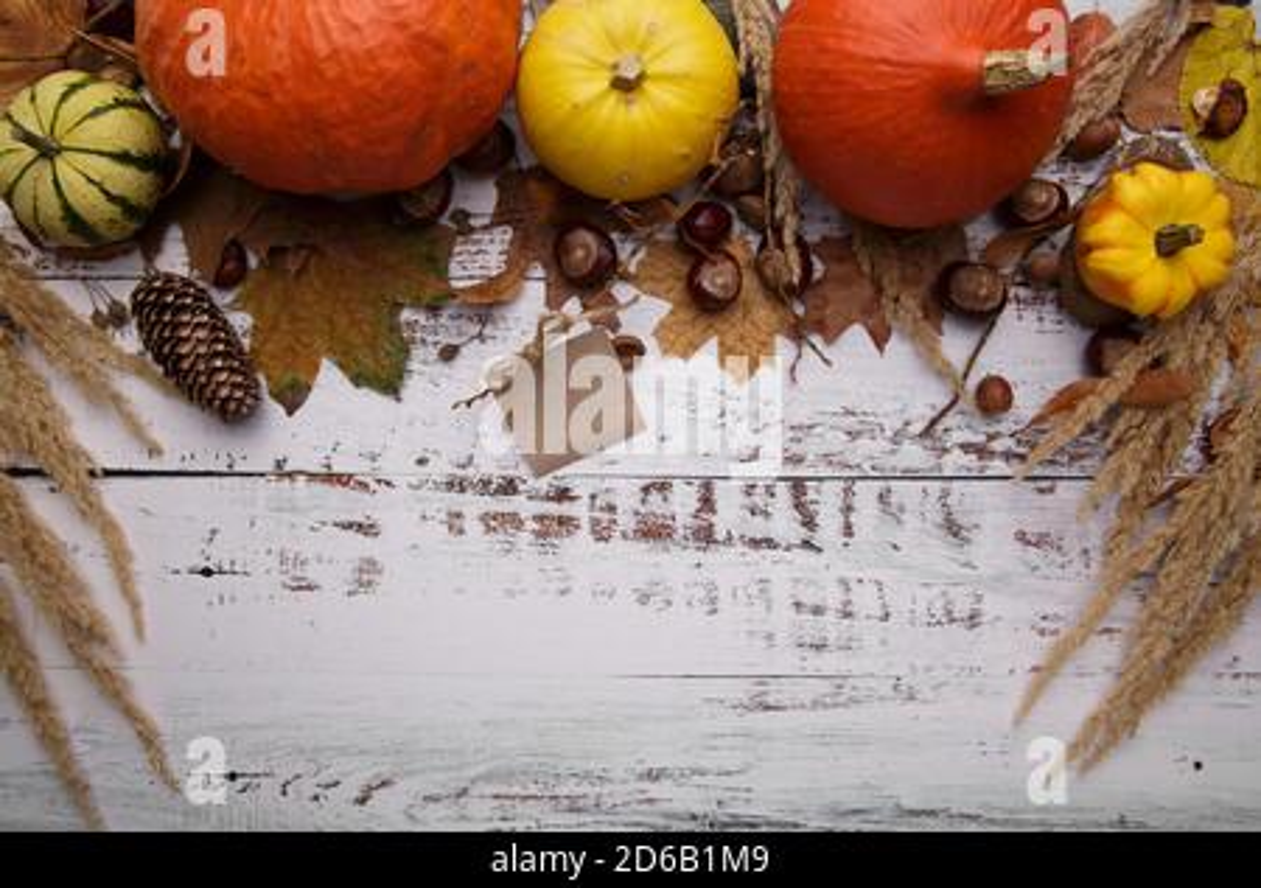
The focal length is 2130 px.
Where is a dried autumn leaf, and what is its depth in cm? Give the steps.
Pixel: (337, 292)
Edges: (256, 359), (446, 228)
Size in the image = sqrt((446 - 256)**2 + (359 - 228)**2) = 231 px
Actual size ~ 11.4 cm
Depth = focal length * actual size / size in the image = 2130 * 11.4 / 231 = 105.1 cm
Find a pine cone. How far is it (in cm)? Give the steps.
Pixel: (194, 345)
Edges: (147, 278), (247, 415)
Size in the image = sqrt((247 - 147)**2 + (415 - 278)**2) = 170 px
Actual size ~ 8.2 cm
Depth = focal length * actual size / size in the image = 2130 * 8.2 / 170 = 102.7 cm
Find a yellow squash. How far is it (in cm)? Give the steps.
Pixel: (1155, 239)
Edges: (1083, 275), (1228, 205)
Size in the image = sqrt((1228 - 1083)**2 + (275 - 205)**2) = 161 px
Actual size ~ 7.6 cm
Depth = focal length * actual size / size in the image = 2130 * 7.6 / 161 = 100.5 cm
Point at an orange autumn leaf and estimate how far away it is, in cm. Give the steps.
Pixel: (844, 298)
Edges: (825, 239), (878, 348)
Size in the image = sqrt((878 - 825)**2 + (348 - 239)**2) = 121 px
Actual size ~ 6.0 cm
Depth = focal length * actual size / size in the image = 2130 * 6.0 / 121 = 105.6 cm
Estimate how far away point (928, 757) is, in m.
1.056
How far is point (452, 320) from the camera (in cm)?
105.8
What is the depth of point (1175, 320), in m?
1.036
